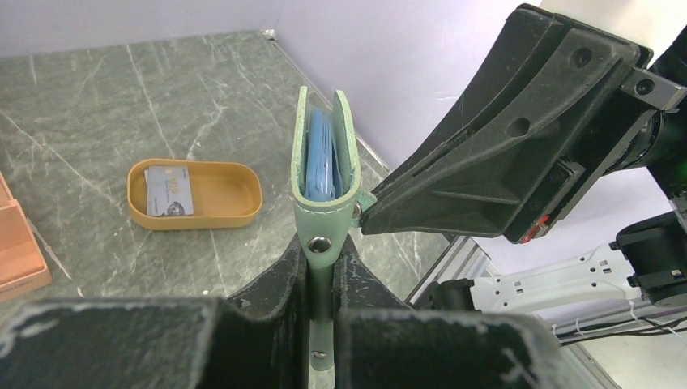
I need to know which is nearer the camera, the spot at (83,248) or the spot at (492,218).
The spot at (492,218).
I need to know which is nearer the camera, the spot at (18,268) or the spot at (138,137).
The spot at (18,268).
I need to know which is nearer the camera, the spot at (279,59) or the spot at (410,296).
The spot at (410,296).
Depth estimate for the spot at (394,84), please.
Approx. 78.0 cm.
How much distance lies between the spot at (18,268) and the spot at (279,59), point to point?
Approx. 65.6 cm.
